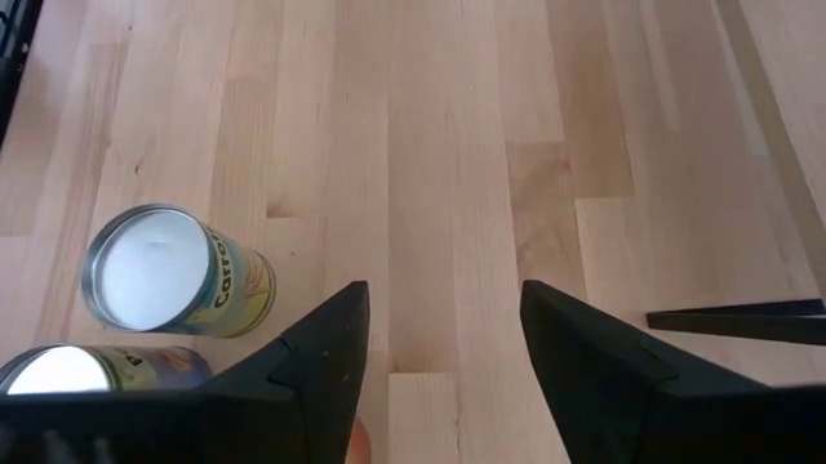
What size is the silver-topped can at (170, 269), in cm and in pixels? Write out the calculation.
Real span ≈ 11.2 cm
Endpoints: (84, 264), (274, 276)
Apparent span = √((274 − 84)² + (276 − 264)²) = 190 px
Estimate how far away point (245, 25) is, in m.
0.374
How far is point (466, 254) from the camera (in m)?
0.307
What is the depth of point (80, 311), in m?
0.308
